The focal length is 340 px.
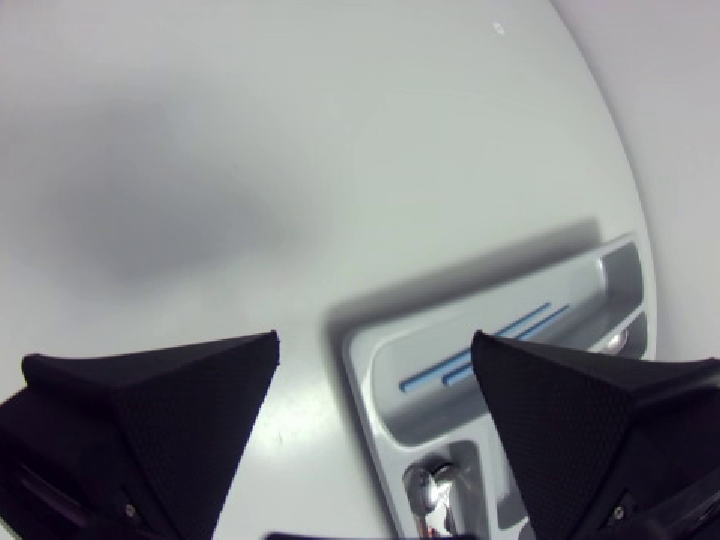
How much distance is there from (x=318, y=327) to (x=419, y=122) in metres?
0.179

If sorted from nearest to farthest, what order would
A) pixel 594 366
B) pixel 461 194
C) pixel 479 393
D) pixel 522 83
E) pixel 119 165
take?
pixel 594 366 < pixel 119 165 < pixel 479 393 < pixel 461 194 < pixel 522 83

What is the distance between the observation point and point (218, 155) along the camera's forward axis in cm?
19.4

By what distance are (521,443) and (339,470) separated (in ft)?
0.535

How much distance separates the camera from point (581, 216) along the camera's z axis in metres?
0.340

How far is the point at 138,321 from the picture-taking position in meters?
0.167

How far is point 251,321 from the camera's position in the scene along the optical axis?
19.4cm

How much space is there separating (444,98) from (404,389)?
0.804 ft

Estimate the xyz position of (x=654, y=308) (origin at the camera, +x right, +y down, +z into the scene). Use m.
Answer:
(0.516, 0.077, 0.433)

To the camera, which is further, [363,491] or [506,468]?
[506,468]

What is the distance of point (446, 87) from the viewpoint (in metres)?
0.274

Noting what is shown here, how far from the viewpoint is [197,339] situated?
0.593ft

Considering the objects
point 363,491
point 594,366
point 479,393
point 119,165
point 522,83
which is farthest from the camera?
point 522,83

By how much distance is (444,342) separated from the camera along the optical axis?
24.3 cm

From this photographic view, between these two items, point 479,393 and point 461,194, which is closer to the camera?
point 479,393

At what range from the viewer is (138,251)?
17.1 centimetres

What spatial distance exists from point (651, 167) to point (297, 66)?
23.13 inches

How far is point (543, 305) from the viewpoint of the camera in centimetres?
29.4

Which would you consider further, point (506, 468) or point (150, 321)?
point (506, 468)

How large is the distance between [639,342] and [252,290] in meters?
0.421

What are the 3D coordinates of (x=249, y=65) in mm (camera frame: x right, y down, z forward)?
(-82, -146, 205)

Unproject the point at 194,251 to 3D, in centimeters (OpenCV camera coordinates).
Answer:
(-9.8, -1.0, 18.5)

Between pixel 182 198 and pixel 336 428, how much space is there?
174 millimetres
